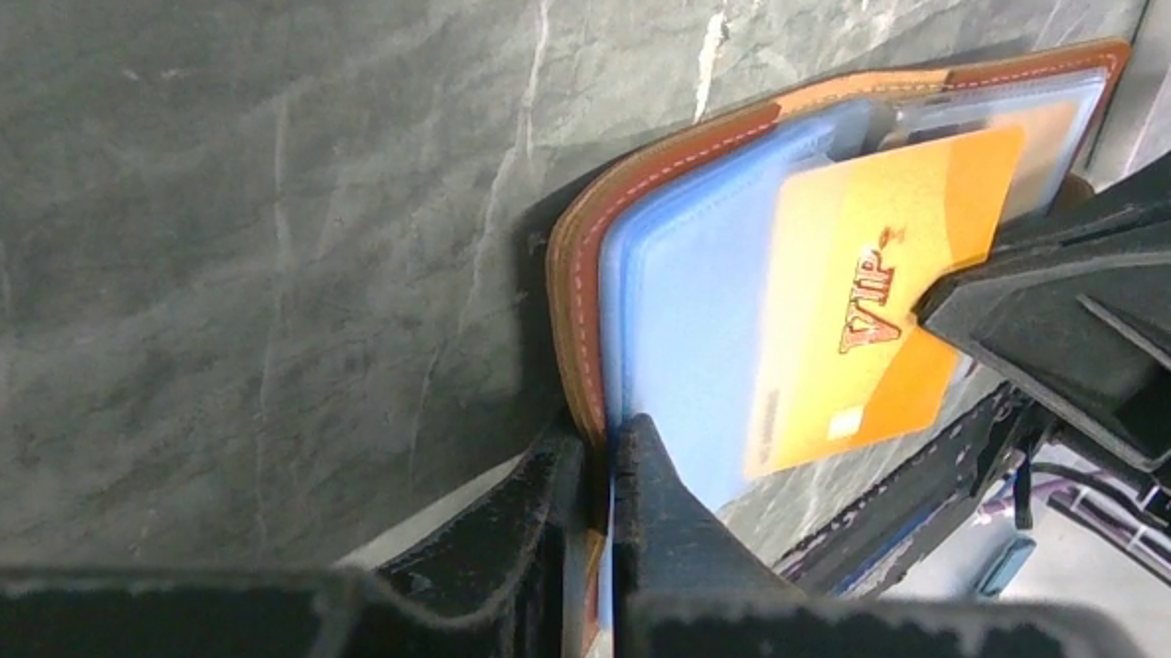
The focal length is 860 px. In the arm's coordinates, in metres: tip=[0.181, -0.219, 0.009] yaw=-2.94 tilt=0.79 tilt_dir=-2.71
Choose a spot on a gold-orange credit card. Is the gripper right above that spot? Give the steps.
Gold-orange credit card: at (887, 220)
Where the gripper would land: (579, 401)
Offset right in the image ≈ 0.065 m
Offset up in the image ≈ 0.018 m
Image right, in the arm's axes = (cos(yaw), sin(yaw)) = (cos(-2.94), sin(-2.94)) = (-0.980, -0.200)
Image up, in the arm's axes = (-sin(yaw), cos(yaw)) = (0.200, -0.980)
Move = offset right × image right + offset up × image up = 0.065 × (-0.980, -0.200) + 0.018 × (0.200, -0.980) = (-0.060, -0.031) m
New position = tip + move = (0.181, -0.219) + (-0.060, -0.031) = (0.121, -0.250) m
Distance to move = √((-0.060)² + (-0.031)²) = 0.068 m
Lined up (within 0.02 m)? 0.068 ≥ 0.02, so no
